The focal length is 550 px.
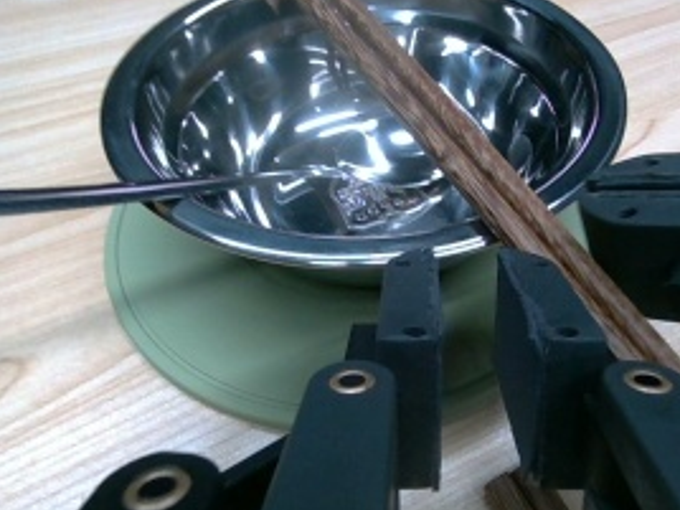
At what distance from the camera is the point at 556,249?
0.093 meters

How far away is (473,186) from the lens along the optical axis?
10.5cm

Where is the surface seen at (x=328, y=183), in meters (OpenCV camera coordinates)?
(-0.003, -0.023, 0.179)

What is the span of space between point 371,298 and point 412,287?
83mm

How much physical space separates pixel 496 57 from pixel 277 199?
87 millimetres

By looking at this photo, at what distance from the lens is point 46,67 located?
0.863 feet

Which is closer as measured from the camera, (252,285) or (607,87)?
(607,87)

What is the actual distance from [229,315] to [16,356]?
0.060 m

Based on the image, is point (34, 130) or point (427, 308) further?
point (34, 130)

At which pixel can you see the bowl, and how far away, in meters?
(191, 102), 0.173 meters

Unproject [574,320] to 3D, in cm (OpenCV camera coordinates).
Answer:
(3.2, 0.9, 7.0)

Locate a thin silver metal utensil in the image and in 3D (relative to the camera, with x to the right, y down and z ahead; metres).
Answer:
[125, 194], at (-0.042, -0.012, 0.115)

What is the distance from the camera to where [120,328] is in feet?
0.549

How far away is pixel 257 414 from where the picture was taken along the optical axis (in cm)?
14.2

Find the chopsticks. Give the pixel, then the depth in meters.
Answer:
[470,153], 0.110 meters

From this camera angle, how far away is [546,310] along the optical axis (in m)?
0.074

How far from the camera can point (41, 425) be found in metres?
0.151

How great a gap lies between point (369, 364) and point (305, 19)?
16.3 cm

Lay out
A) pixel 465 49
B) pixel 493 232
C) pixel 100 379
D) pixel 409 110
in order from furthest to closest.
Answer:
pixel 465 49
pixel 100 379
pixel 409 110
pixel 493 232

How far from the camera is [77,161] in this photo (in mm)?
219
